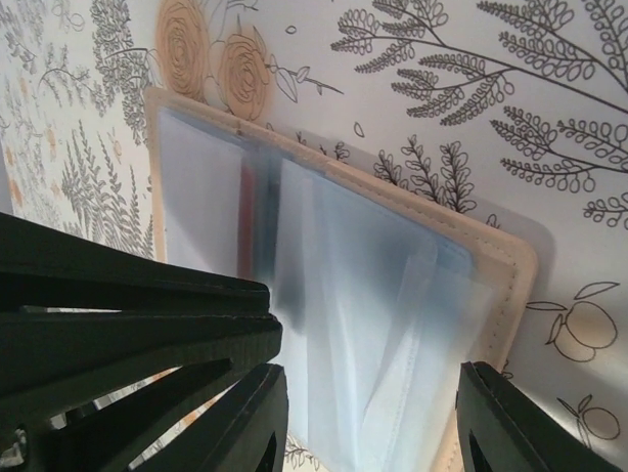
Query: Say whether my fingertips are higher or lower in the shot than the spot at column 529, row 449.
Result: higher
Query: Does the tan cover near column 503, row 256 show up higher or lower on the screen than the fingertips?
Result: higher
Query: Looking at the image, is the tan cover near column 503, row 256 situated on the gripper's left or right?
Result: right
